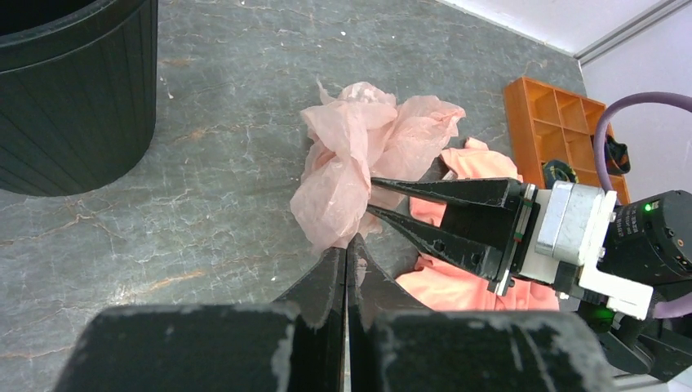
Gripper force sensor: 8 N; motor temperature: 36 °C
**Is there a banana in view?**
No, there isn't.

**From the camera, how far is the bin seen at (73,98)? Tell me briefly.**
Roughly 8 inches.

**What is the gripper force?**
8 N.

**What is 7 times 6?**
42.

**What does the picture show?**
A robot gripper holds a crumpled, pale pink plastic bag above a grey marbled surface, with a black bin, a coral cloth and an orange compartment tray nearby.

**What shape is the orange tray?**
Rectangular.

